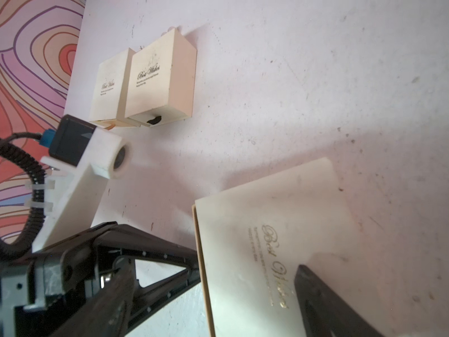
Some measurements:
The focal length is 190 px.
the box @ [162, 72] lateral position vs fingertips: Left 2.2 inches
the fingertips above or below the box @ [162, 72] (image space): Below
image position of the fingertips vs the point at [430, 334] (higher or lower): Higher
